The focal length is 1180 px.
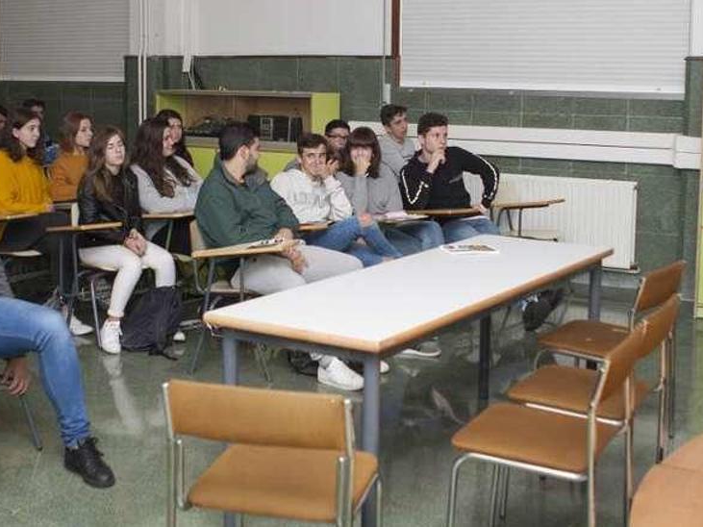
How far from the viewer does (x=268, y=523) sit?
372 centimetres

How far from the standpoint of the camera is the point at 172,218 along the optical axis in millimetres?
6504

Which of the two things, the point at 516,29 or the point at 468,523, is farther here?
the point at 516,29

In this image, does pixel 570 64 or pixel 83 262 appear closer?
pixel 83 262

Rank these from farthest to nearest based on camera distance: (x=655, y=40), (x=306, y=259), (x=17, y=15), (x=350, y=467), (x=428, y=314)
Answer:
(x=17, y=15) > (x=655, y=40) > (x=306, y=259) > (x=428, y=314) > (x=350, y=467)

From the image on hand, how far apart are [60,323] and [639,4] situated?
503 centimetres

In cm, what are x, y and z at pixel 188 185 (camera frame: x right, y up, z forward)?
(-95, 46, 686)

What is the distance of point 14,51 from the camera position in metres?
10.9

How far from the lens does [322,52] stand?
9107 millimetres

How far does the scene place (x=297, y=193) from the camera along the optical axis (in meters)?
6.42

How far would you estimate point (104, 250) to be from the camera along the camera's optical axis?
627 centimetres

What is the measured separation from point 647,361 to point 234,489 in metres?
3.55

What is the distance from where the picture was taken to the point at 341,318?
3.49 m

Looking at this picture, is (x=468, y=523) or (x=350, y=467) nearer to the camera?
(x=350, y=467)

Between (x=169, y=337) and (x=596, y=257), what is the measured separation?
233 cm

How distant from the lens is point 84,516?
3785mm

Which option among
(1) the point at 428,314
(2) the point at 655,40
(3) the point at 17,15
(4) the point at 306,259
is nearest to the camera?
(1) the point at 428,314

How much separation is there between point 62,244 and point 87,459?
246 centimetres

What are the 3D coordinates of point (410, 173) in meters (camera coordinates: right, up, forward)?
(0.36, 0.55, 7.17)

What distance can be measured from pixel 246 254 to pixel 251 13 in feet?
15.0

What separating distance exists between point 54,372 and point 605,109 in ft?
16.2

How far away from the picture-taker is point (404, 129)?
26.0ft

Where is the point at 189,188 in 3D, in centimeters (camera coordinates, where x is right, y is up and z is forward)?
(-95, 44, 688)
